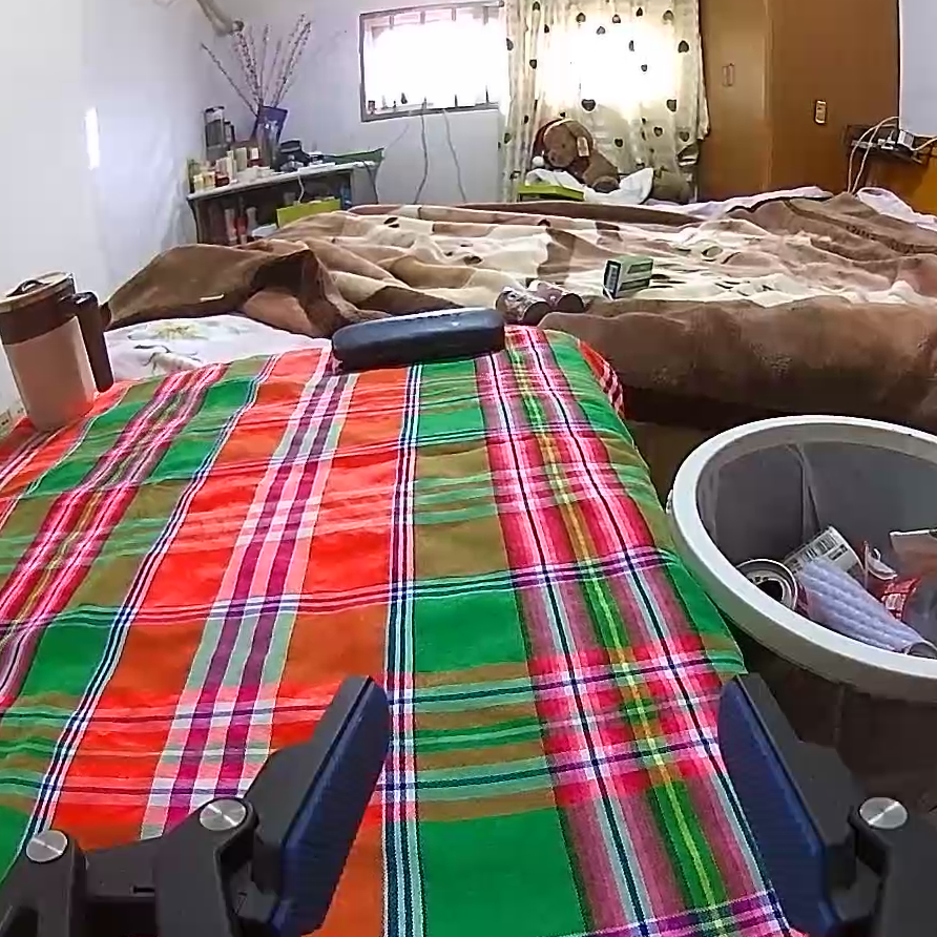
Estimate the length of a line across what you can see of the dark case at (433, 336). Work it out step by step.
Physical size ≈ 14.4 cm
Opposite edges: (332, 349), (504, 328)
Size in pixels = √((504 - 332)² + (349 - 328)²) = 173 px
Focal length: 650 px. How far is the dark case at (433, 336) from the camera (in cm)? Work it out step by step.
Depth = focal length · physical size / size in pixels = 650 · 14.4 / 173 = 54.1 cm
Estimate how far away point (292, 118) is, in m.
2.25
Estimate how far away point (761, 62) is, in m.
1.72
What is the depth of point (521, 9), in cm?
207.3
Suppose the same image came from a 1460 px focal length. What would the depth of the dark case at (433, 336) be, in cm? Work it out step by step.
Depth = focal length · physical size / size in pixels = 1460 · 14.4 / 173 = 121.5 cm
